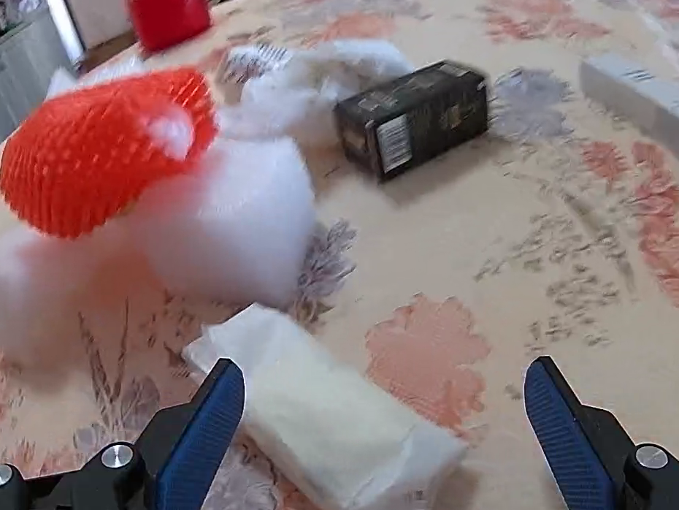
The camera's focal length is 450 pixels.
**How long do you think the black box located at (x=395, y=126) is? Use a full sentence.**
The estimate for the length of the black box located at (x=395, y=126) is 0.090 m.

